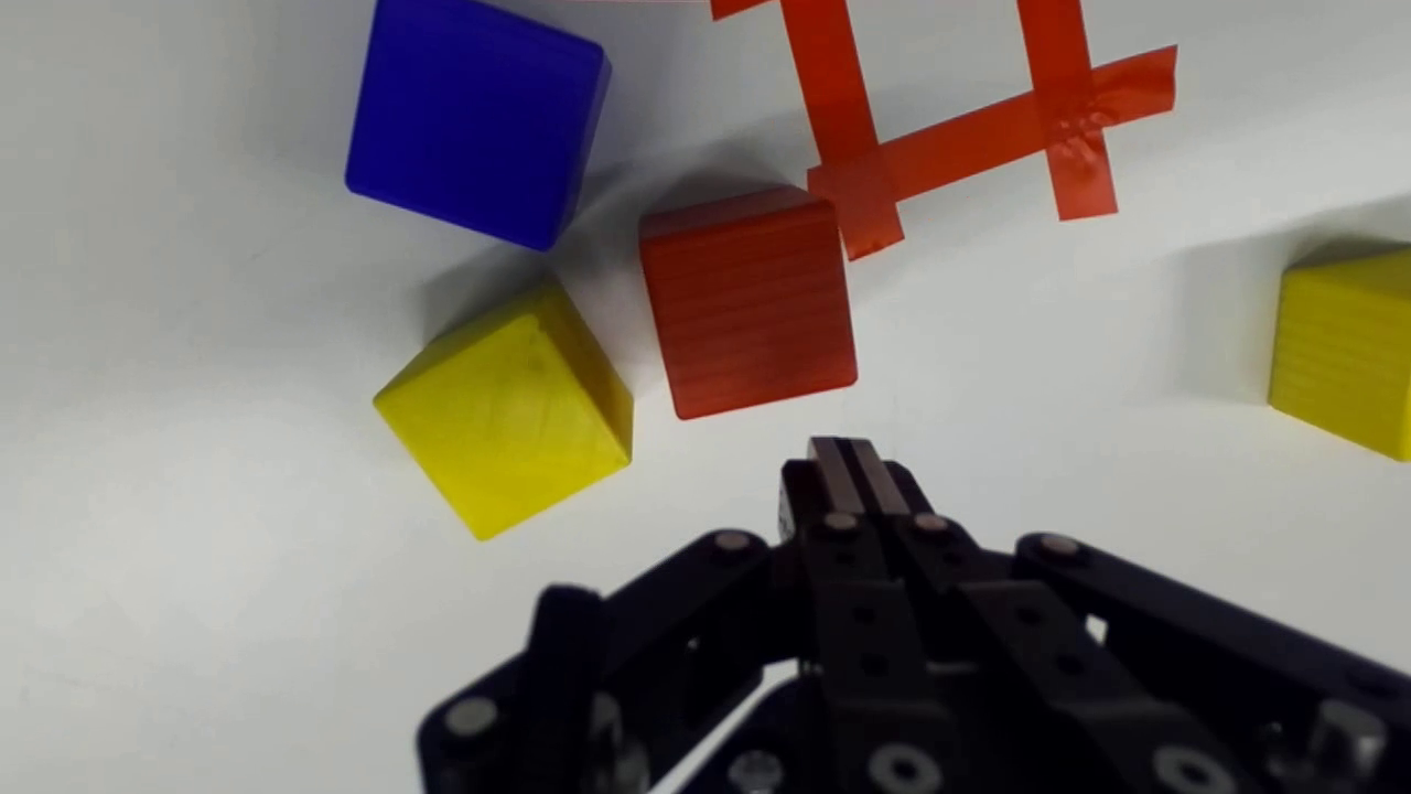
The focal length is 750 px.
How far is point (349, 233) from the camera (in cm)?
22.7
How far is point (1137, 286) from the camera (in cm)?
24.8
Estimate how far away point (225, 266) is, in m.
0.228
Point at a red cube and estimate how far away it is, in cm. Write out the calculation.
Pixel: (742, 255)
Edge pixels: (654, 320), (844, 280)
Span in pixels = sqrt((844 - 654)^2 + (320 - 280)^2) = 194 px
Physical span: about 4.9 cm
Distance from the camera = focal length * physical span / span in pixels = 750 * 4.9 / 194 = 18.9 cm
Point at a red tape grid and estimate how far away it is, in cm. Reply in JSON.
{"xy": [1085, 100], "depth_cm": 22.8}
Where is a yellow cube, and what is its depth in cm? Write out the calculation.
Pixel: (1339, 384)
Edge pixels: (1340, 263), (1340, 436)
Span in pixels = 436 - 263 = 173 px
Physical span: about 5.5 cm
Distance from the camera = focal length * physical span / span in pixels = 750 * 5.5 / 173 = 23.8 cm
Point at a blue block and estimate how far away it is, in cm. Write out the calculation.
Pixel: (482, 81)
Edge pixels: (361, 87), (590, 146)
Span in pixels = sqrt((590 - 361)^2 + (146 - 87)^2) = 236 px
Physical span: about 5.2 cm
Distance from the camera = focal length * physical span / span in pixels = 750 * 5.2 / 236 = 16.5 cm
